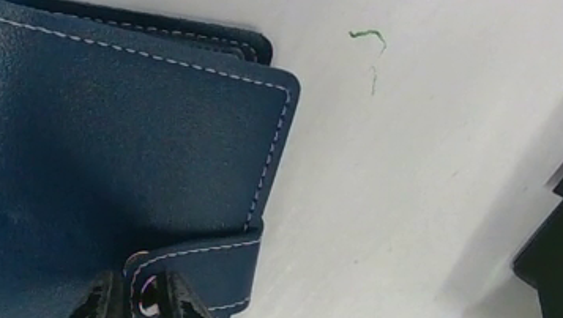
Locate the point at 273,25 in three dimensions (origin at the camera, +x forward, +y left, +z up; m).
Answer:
(0.168, 0.003, 0.031)

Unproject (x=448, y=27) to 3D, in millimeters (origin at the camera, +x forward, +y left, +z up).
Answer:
(187, -41, 33)

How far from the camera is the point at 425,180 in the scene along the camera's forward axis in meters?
0.200

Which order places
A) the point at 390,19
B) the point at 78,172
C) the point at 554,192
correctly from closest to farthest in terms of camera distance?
the point at 78,172, the point at 390,19, the point at 554,192

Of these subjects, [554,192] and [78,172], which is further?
[554,192]

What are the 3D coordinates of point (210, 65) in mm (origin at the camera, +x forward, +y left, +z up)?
(149, 16, 20)

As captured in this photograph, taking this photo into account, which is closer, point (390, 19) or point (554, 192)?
point (390, 19)

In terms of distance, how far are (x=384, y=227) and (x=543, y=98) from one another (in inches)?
2.20

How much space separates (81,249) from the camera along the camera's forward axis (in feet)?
0.488

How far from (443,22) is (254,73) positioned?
2.29 inches

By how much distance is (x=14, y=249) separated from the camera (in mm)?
143

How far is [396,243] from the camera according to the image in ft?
0.669

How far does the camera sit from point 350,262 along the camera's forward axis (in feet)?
0.656

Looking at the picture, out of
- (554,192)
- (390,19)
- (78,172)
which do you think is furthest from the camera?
(554,192)

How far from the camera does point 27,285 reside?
0.480 feet

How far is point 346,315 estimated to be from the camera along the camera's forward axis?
20.6 centimetres

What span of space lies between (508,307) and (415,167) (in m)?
0.065

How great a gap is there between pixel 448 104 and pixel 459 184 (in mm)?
25

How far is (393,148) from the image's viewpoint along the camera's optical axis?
193 mm

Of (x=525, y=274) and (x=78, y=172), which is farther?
(x=525, y=274)

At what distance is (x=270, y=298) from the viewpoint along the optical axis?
7.61 inches

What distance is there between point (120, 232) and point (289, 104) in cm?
4.8

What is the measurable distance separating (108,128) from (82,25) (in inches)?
0.87
